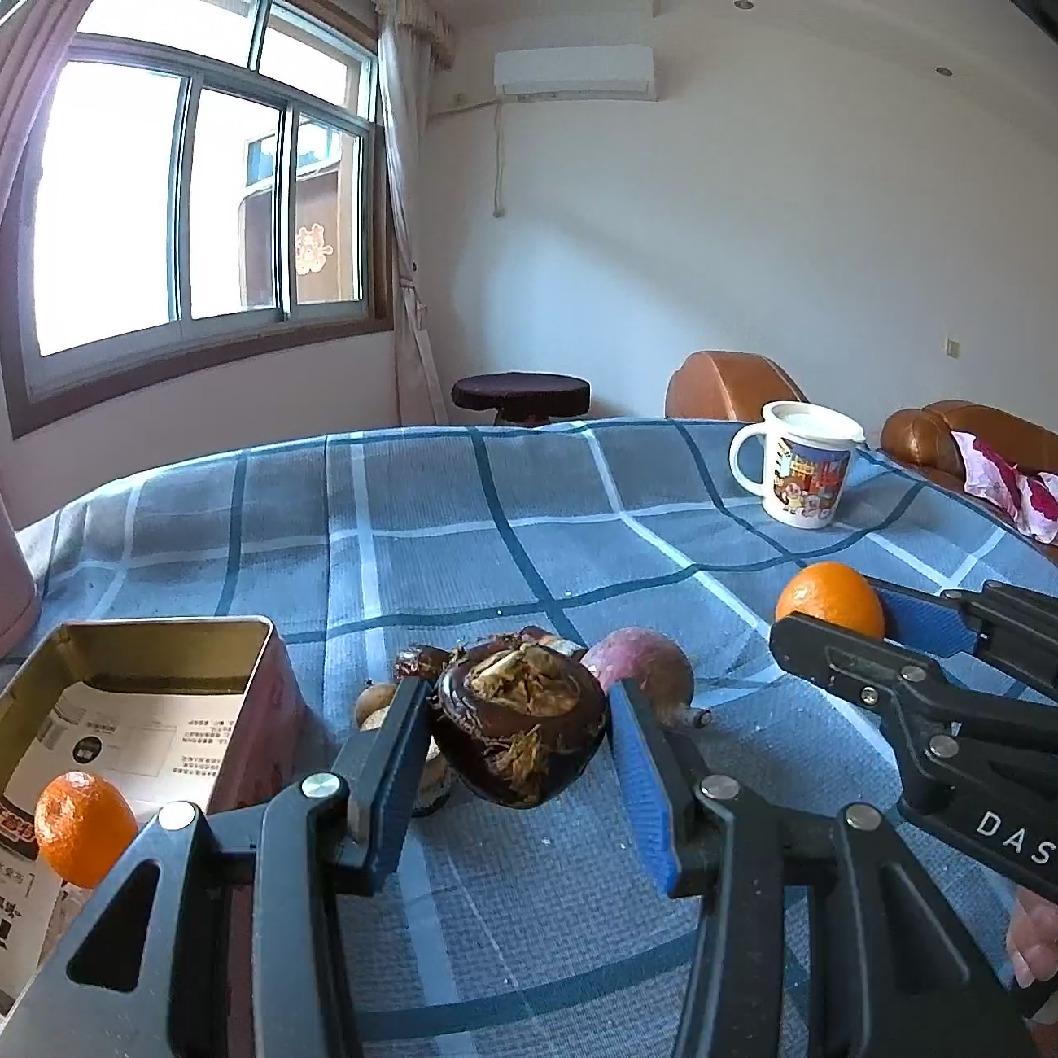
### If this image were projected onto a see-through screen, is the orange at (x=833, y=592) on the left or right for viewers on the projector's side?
right

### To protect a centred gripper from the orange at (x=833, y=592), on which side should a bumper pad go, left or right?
right

